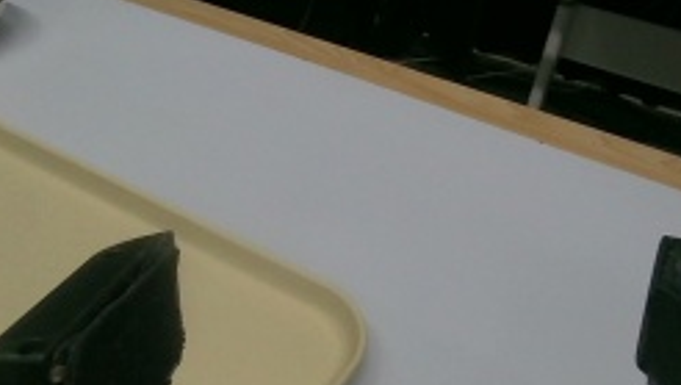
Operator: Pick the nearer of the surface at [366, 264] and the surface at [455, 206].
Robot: surface at [366, 264]
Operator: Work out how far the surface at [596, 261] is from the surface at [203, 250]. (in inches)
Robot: 8.3
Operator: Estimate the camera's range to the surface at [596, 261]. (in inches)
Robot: 12.8
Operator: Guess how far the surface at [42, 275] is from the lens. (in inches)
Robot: 10.7
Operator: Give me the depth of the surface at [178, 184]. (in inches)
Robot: 13.6
